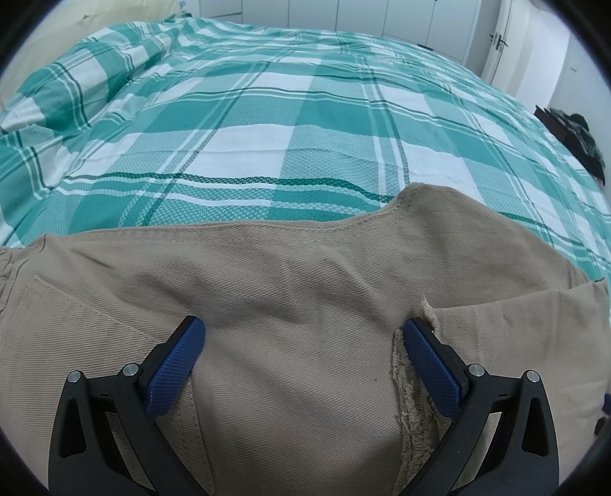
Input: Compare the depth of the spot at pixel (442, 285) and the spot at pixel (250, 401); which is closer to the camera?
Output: The spot at pixel (250, 401).
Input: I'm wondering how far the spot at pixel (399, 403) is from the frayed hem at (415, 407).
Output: Approximately 0.009 metres.
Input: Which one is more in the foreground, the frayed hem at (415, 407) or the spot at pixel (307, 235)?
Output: The frayed hem at (415, 407).
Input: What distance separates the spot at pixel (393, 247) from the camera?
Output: Approximately 0.135 metres.
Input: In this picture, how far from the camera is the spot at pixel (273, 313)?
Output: Approximately 0.119 metres.
